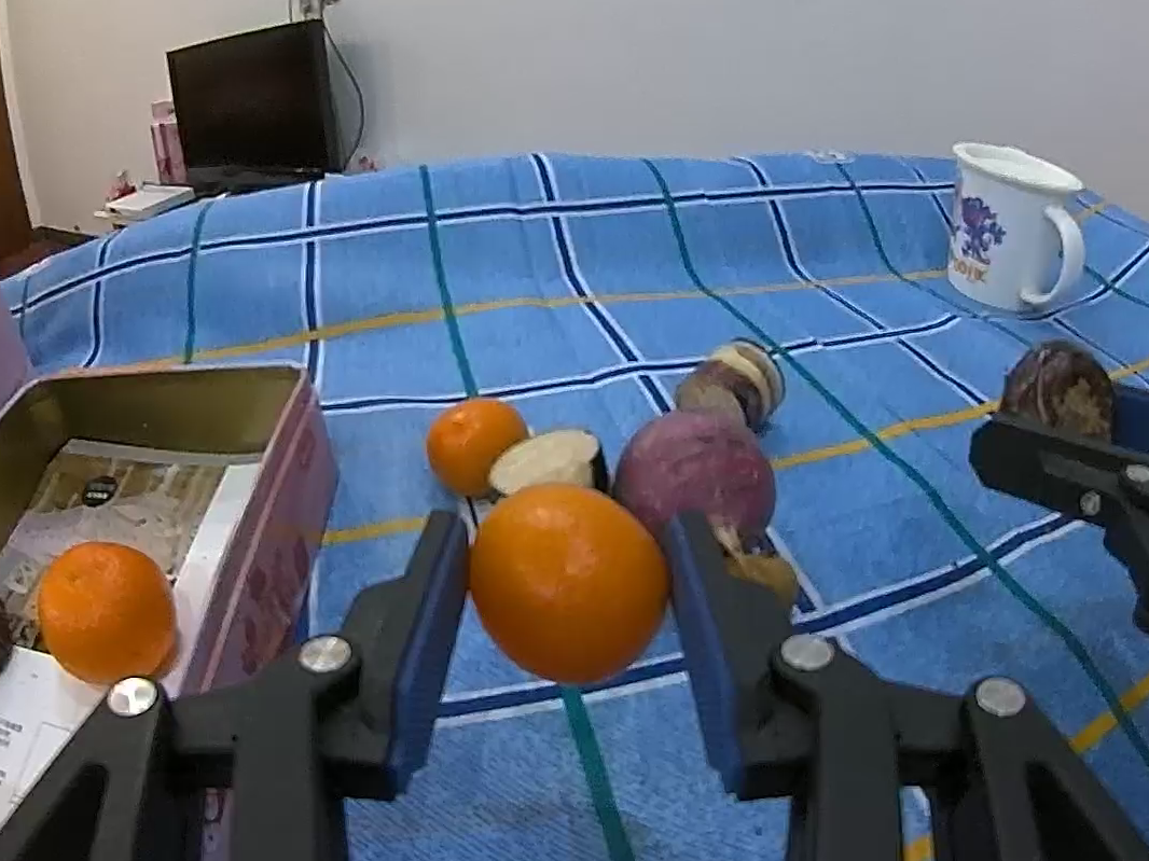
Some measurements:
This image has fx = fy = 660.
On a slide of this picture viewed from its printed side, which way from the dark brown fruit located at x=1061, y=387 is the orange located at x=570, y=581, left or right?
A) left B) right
A)
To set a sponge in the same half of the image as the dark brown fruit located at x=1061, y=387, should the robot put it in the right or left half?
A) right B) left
A)
